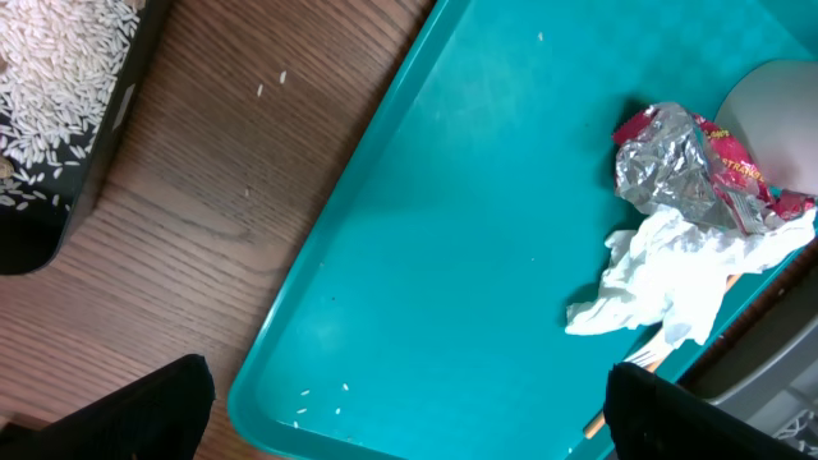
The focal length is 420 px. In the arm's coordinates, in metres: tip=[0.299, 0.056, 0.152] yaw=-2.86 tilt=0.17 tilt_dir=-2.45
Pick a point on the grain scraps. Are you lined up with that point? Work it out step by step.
Grain scraps: at (64, 77)
Spot straight below the gripper: (367, 186)
Offset right in the image ≈ -0.141 m
Offset up in the image ≈ 0.060 m
Image right, in the arm's axes = (cos(yaw), sin(yaw)) = (cos(-2.86), sin(-2.86)) = (-0.961, -0.278)
Image up, in the arm's axes = (-sin(yaw), cos(yaw)) = (0.278, -0.961)
Move = offset right × image right + offset up × image up = -0.141 × (-0.961, -0.278) + 0.060 × (0.278, -0.961) = (0.152, -0.018) m
Target = tip + move = (0.299, 0.056) + (0.152, -0.018) = (0.451, 0.038) m
Length of the move = √(0.152² + (-0.018)²) = 0.153 m
Lined up (within 0.02 m)? 0.153 ≥ 0.02, so no
